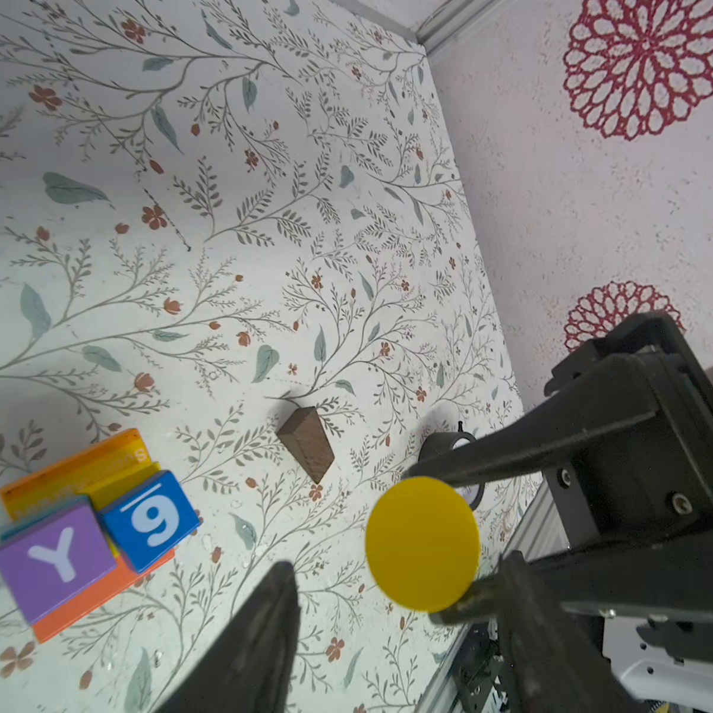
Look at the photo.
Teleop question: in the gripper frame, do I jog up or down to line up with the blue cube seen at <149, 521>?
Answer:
You'd move down.
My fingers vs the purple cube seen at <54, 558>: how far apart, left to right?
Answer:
132 mm left, approximately.
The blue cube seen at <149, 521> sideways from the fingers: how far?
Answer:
About 111 mm left.
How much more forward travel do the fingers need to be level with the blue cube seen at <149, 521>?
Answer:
67 mm more.
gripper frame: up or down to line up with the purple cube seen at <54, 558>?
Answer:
Move the gripper down.
